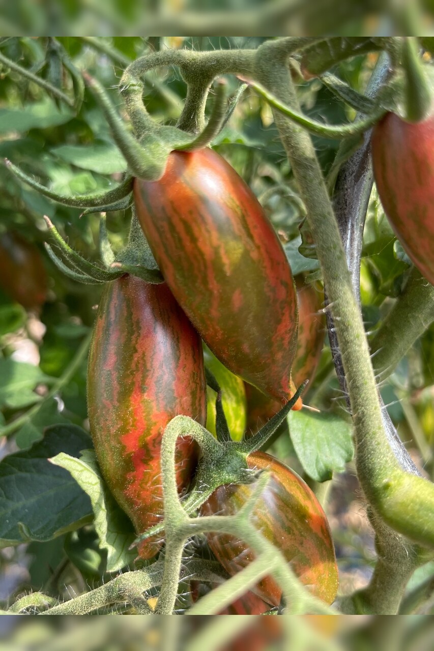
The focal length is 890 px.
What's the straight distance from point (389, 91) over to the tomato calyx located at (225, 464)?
3.9 in

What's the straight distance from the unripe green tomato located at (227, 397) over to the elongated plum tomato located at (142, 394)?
1.7 in

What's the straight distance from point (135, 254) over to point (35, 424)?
4.3 in

